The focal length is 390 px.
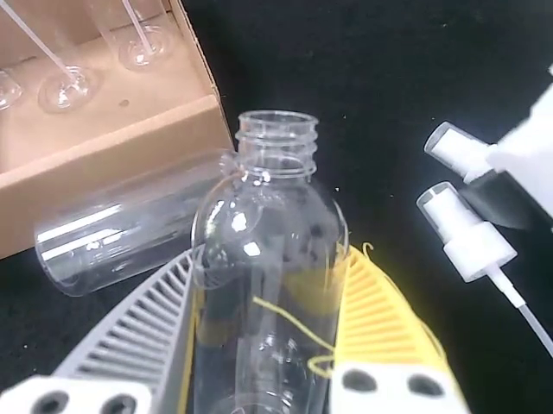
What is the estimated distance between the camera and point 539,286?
17.0 cm

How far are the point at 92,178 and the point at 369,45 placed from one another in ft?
0.626

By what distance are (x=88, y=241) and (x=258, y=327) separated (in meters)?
0.096

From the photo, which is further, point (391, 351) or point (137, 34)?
point (137, 34)

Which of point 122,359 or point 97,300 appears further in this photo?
point 97,300

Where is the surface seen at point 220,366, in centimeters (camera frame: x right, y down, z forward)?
(-1.2, 4.3, 10.3)

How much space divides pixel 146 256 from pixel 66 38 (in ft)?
0.523

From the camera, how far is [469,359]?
161 mm

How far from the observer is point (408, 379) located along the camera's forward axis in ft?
0.251

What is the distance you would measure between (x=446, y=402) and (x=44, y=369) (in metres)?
0.178

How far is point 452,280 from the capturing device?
177mm

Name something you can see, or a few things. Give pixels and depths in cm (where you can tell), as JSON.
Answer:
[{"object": "uncapped bottle", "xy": [272, 208]}, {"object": "held bottle", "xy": [269, 249], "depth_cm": 9.4}]

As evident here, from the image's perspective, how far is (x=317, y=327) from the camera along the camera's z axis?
10.0cm

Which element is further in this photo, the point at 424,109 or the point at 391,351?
the point at 424,109

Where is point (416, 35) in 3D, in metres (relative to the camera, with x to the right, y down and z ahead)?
(0.096, -0.106, 0.253)

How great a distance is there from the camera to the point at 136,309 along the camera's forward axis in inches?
3.85

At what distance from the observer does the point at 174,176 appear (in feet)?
0.536

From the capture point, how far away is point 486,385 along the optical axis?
0.156m
